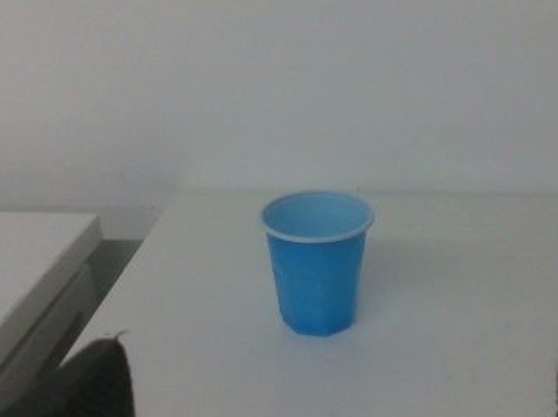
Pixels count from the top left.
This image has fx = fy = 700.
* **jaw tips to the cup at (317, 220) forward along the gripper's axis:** 32.2 cm
